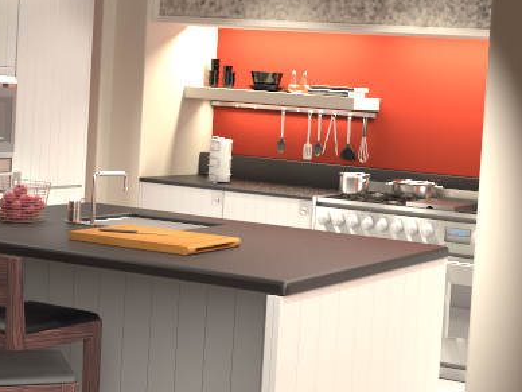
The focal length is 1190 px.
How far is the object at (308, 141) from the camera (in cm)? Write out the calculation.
Edges: (309, 109), (309, 161)
True size ≈ 36.6 cm
Size in pixels = 161 - 109 = 52 px
Distance from the camera = focal length · true size / size in pixels = 1190 · 36.6 / 52 = 837.6 cm
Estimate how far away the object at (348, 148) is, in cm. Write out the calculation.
Edges: (348, 115), (348, 160)
True size ≈ 31.5 cm
Size in pixels = 160 - 115 = 45 px
Distance from the camera = focal length · true size / size in pixels = 1190 · 31.5 / 45 = 833.0 cm
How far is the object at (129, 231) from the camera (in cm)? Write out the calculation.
Edges: (98, 228), (168, 231)
True size ≈ 28.2 cm
Size in pixels = √((168 - 98)² + (231 - 228)²) = 70 px
Distance from the camera = focal length · true size / size in pixels = 1190 · 28.2 / 70 = 479.4 cm
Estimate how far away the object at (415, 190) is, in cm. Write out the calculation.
Edges: (391, 189), (441, 189)
True size ≈ 32.4 cm
Size in pixels = 441 - 391 = 50 px
Distance from the camera = focal length · true size / size in pixels = 1190 · 32.4 / 50 = 771.1 cm
